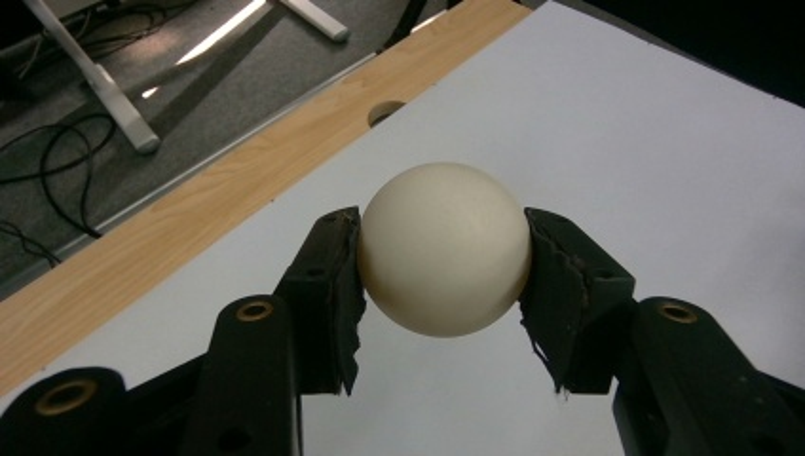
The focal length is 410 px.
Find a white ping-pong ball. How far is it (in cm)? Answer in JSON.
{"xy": [439, 261], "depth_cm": 8.4}
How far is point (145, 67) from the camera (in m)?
1.471
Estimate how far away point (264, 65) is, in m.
1.442
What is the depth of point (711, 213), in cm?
32.4
